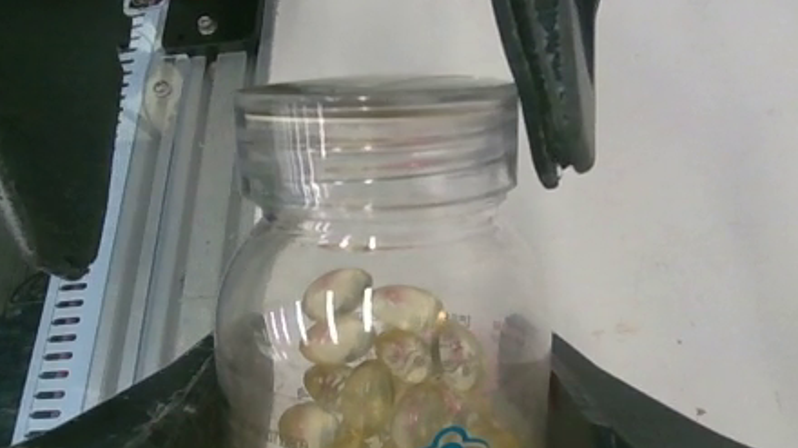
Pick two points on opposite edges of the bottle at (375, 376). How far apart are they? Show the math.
Real size ≈ 4.8 cm
Endpoints: (218, 376), (548, 376)
Size in the image = 548 - 218 = 330 px
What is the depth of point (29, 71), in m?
0.128
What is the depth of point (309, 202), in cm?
8.6
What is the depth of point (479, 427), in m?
0.091
